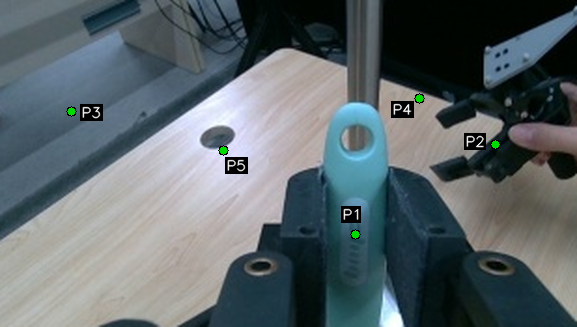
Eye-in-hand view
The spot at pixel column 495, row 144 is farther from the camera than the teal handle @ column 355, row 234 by 270 mm.
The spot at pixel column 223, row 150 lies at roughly 571 mm from the camera.
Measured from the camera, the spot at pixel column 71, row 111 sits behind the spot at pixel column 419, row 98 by 1159 mm.
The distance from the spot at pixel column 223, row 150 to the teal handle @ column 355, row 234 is 477 mm.
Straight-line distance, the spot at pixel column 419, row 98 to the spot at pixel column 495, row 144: 245 mm.
